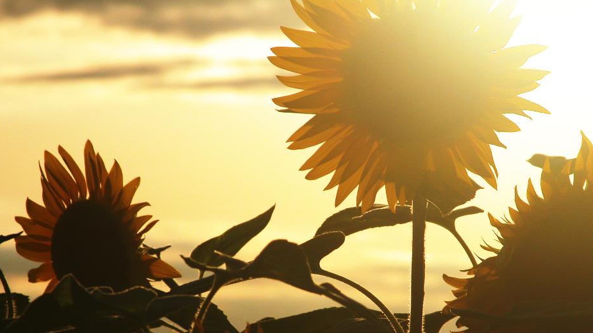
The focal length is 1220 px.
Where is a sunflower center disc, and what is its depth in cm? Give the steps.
Location: (414, 78)
Edges: (343, 63), (484, 94)
Span in pixels = sqrt((484 - 343)**2 + (94 - 63)**2) = 144 px
Actual span ~ 12.8 cm
Distance = focal length * actual span / span in pixels = 1220 * 12.8 / 144 = 108.4 cm
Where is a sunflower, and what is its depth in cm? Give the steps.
Location: (88, 227)
Edges: (40, 167), (145, 284)
Span in pixels = sqrt((145 - 40)**2 + (284 - 167)**2) = 157 px
Actual span ~ 15.9 cm
Distance = focal length * actual span / span in pixels = 1220 * 15.9 / 157 = 123.6 cm
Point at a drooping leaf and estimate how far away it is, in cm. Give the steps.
Location: (388, 218)
Edges: (320, 225), (481, 212)
Span in pixels = sqrt((481 - 320)**2 + (225 - 212)**2) = 162 px
Actual span ~ 15.0 cm
Distance = focal length * actual span / span in pixels = 1220 * 15.0 / 162 = 113.0 cm
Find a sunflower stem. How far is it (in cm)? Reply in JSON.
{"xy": [417, 290], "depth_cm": 103.5}
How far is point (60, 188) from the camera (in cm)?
125.0
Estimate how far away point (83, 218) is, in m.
1.249
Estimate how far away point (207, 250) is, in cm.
105.3
